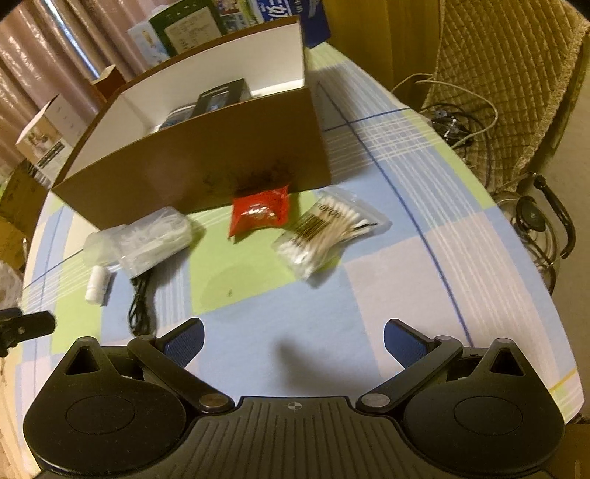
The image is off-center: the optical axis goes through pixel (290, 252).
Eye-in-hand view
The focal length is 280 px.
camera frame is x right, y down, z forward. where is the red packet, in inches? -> (-1.1, -1.7, 9.8)
